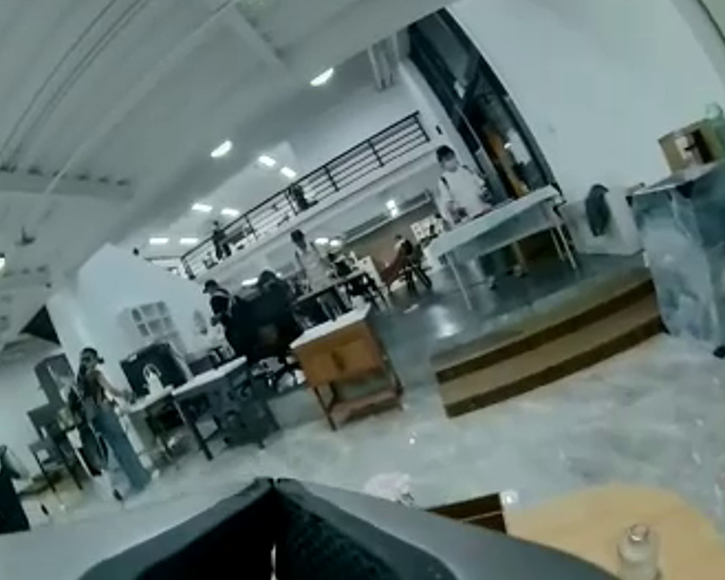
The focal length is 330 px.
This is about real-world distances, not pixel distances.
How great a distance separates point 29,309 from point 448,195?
5.464 m

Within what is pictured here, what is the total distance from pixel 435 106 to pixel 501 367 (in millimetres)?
5455

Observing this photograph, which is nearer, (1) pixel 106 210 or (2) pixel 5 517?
(2) pixel 5 517

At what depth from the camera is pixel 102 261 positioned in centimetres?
350.7

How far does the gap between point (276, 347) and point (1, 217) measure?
3.022 metres

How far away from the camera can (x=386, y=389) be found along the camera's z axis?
262.8 centimetres

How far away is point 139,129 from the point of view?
2176 mm

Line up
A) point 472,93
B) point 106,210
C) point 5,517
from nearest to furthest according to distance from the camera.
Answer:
point 5,517 → point 106,210 → point 472,93

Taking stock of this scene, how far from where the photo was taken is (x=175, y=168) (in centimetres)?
268.4

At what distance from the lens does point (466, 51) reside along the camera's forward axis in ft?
14.101

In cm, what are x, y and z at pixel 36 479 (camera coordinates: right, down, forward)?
(-430.7, 262.0, 270.5)

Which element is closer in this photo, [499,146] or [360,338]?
[360,338]

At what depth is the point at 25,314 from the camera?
117.74 inches

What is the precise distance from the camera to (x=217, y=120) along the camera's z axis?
2539mm

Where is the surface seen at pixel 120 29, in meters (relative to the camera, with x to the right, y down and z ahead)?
(-1.251, -1.532, 1.297)

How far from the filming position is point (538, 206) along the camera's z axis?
3.099 m

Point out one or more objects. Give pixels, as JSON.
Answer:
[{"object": "glass container", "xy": [637, 552]}]

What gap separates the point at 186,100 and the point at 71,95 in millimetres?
932
